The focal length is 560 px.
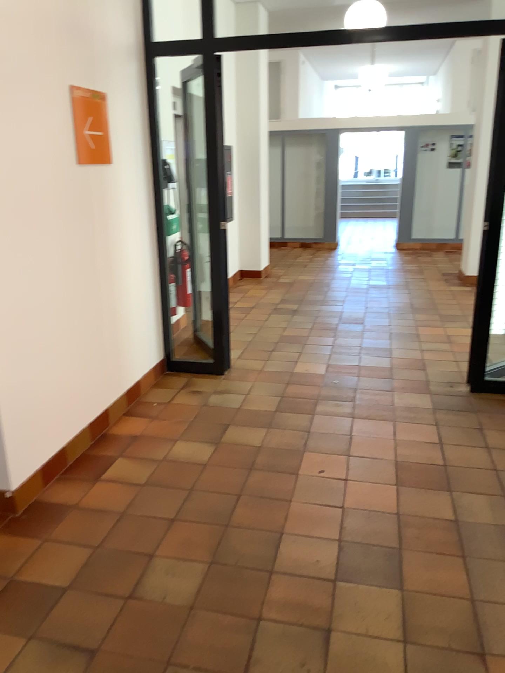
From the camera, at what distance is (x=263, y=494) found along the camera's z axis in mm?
2773

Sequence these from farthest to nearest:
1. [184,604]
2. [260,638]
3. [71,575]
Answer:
[71,575]
[184,604]
[260,638]

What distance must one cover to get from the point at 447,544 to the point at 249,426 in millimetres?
1462

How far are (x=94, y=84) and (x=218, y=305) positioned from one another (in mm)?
1736

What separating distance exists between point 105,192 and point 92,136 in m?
0.35

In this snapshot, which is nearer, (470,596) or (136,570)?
(470,596)

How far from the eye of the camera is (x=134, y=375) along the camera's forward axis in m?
4.06

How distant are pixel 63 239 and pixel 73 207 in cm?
21

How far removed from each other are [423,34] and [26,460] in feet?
10.9

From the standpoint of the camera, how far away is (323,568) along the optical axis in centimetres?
225

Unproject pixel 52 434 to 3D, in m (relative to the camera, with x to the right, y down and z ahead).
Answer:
(-1.06, 0.56, 2.97)

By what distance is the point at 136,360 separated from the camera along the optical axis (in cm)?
409

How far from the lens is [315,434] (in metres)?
3.40

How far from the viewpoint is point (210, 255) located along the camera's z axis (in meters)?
4.11

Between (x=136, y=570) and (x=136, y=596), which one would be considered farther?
(x=136, y=570)

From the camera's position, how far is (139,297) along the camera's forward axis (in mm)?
4062

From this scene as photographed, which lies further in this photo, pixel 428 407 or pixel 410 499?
pixel 428 407

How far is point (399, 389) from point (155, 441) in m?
1.81

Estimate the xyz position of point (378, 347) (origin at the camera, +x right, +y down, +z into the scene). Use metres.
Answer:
(1.12, 0.16, 4.89)

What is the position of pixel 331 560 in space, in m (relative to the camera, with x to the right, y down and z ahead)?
(0.33, 0.95, 2.30)

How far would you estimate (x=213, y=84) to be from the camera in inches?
152

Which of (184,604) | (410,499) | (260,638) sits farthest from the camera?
(410,499)

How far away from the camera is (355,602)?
207 cm
